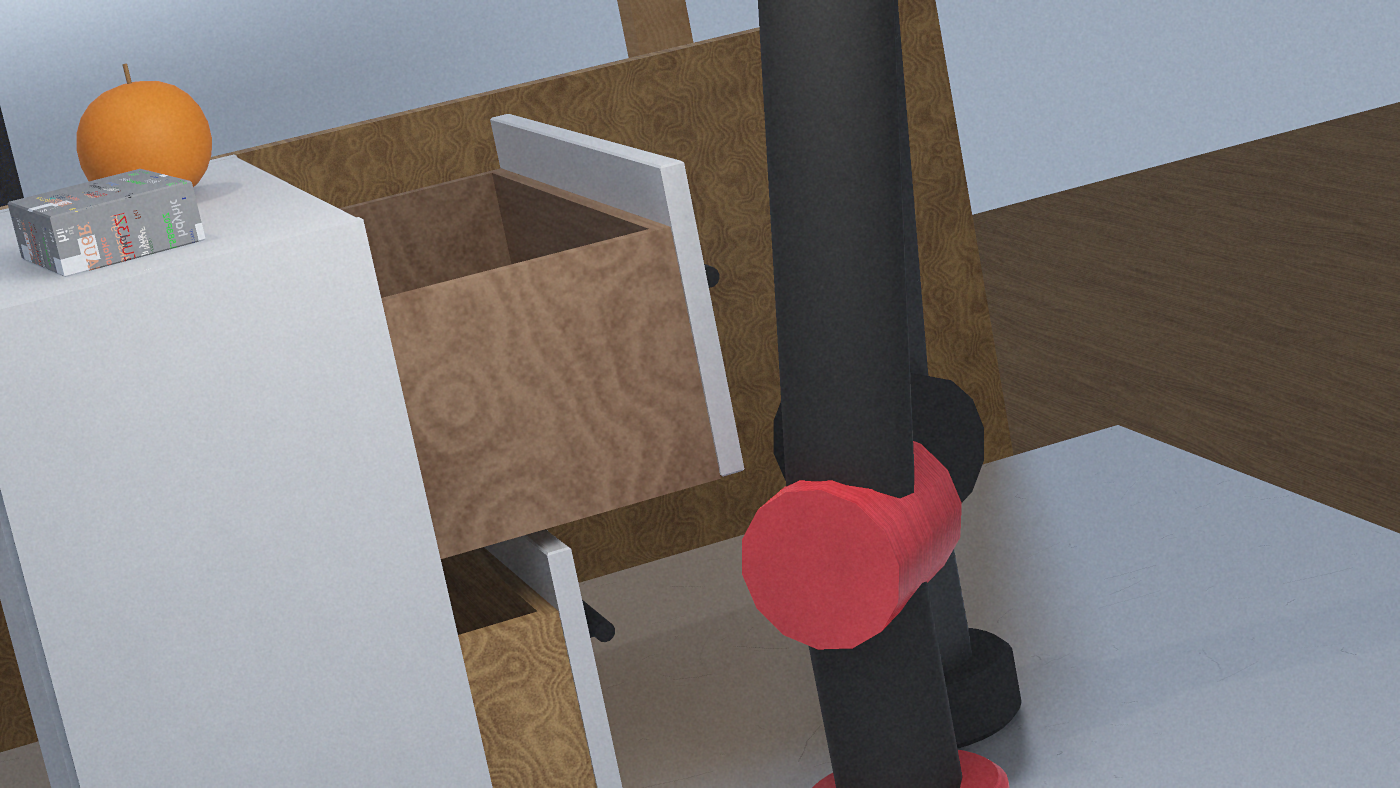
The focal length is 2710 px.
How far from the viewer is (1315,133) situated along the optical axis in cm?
660.4

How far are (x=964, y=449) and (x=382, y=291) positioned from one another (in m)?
0.365

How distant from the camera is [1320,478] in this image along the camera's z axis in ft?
13.296

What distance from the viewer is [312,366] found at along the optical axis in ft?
3.976

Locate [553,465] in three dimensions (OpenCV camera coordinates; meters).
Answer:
(-0.069, 0.034, 1.275)

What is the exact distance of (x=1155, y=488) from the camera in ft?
5.682

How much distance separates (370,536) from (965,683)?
0.328 m

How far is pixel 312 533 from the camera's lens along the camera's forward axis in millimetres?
1225

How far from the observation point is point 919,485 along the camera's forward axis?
121.9 centimetres

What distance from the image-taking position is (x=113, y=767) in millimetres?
1213

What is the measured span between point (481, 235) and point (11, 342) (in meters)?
0.424

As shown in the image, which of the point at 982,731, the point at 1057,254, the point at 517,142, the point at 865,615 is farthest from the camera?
the point at 1057,254

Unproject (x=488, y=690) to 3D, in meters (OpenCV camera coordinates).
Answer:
(-0.100, 0.140, 1.283)

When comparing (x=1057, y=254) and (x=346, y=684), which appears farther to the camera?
(x=1057, y=254)

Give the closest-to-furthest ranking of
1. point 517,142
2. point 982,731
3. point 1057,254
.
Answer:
point 982,731, point 517,142, point 1057,254

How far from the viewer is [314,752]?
1243mm

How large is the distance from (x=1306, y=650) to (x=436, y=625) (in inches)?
18.54

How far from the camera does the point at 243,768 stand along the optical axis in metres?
1.233

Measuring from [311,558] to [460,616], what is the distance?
0.871 feet

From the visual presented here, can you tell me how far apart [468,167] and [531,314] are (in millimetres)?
685

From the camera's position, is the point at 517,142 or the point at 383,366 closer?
the point at 383,366

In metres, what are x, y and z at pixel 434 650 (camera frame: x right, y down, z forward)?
(-0.123, 0.119, 1.254)
